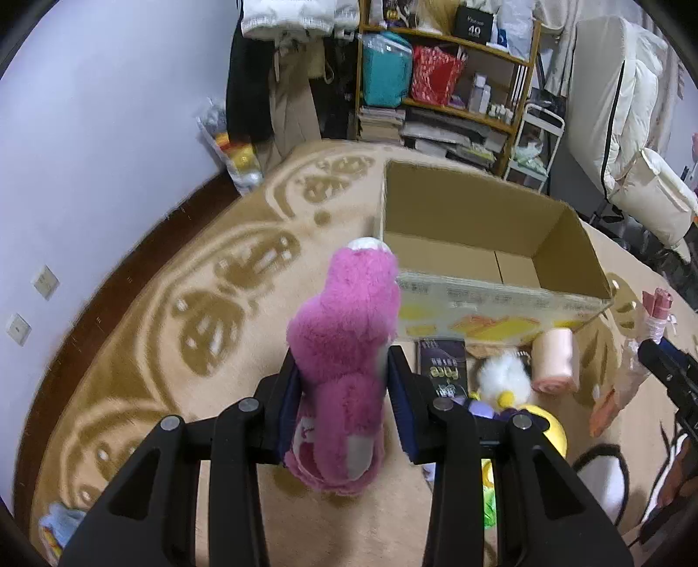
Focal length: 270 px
Give me the depth of the open cardboard box located at (493, 244). Reply in plain English.
Answer:
Looks like 323 millimeters.
Does the pink plush toy located at (344, 331) fall at a range of less than 57 millimeters from the camera?
Answer:
no
I'm wondering how far the carpet located at (174, 305) is from the open cardboard box located at (493, 244). Reply in plain English.
Answer:
My estimate is 416 millimeters.
